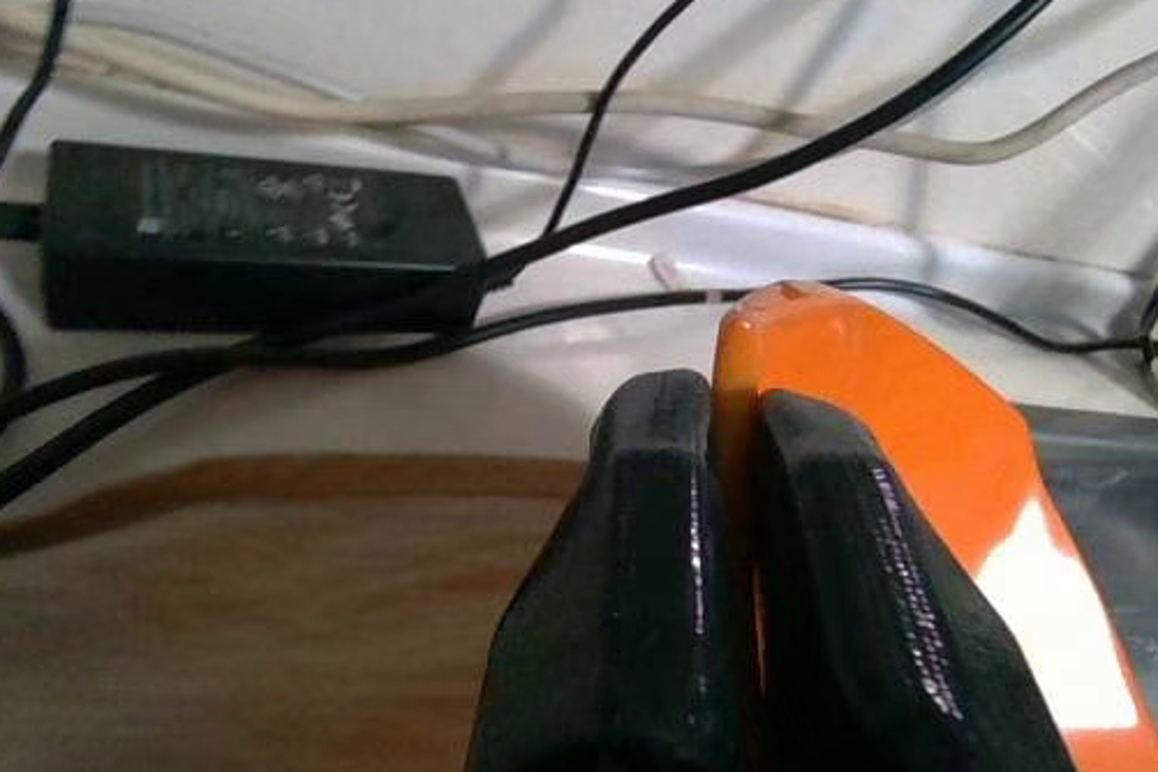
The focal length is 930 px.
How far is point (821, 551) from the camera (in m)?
0.07
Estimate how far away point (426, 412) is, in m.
0.30
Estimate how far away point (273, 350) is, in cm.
28.8
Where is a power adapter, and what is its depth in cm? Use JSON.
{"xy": [241, 234], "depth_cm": 28.5}
